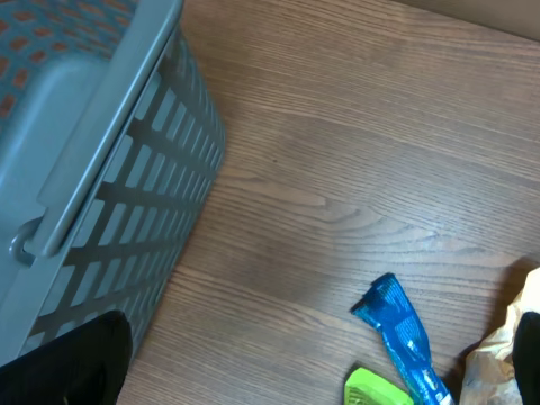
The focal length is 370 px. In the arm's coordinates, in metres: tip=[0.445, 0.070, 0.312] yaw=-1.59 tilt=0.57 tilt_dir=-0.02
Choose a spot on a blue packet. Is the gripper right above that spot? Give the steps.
Blue packet: at (384, 308)
Where the gripper would land: (314, 267)
Error right in the picture ≈ 0.073 m
Error up in the picture ≈ -0.041 m
Picture right, in the arm's axes = (cos(yaw), sin(yaw)) = (cos(-1.59), sin(-1.59)) = (-0.019, -1.000)
Picture up, in the arm's axes = (-sin(yaw), cos(yaw)) = (1.000, -0.019)
Move = error right * picture right + error up * picture up = 0.073 * (-0.019, -1.000) + (-0.041) * (1.000, -0.019) = (-0.042, -0.072) m
Goal = tip + move = (0.445, 0.070) + (-0.042, -0.072) = (0.403, -0.002) m
Distance to move = sqrt((-0.042)^2 + (-0.072)^2) = 0.083 m
Lined up (within 0.02 m)? 0.083 >= 0.02, so no
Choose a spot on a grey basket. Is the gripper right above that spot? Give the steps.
Grey basket: at (91, 134)
Where the gripper would land: (314, 267)
Error right in the picture ≈ -0.089 m
Error up in the picture ≈ 0.065 m
Picture right, in the arm's axes = (cos(yaw), sin(yaw)) = (cos(-1.59), sin(-1.59)) = (-0.019, -1.000)
Picture up, in the arm's axes = (-sin(yaw), cos(yaw)) = (1.000, -0.019)
Move = error right * picture right + error up * picture up = -0.089 * (-0.019, -1.000) + 0.065 * (1.000, -0.019) = (0.067, 0.088) m
Goal = tip + move = (0.445, 0.070) + (0.067, 0.088) = (0.512, 0.158) m
Distance to move = sqrt(0.067^2 + 0.088^2) = 0.111 m
Lined up (within 0.02 m)? 0.111 >= 0.02, so no
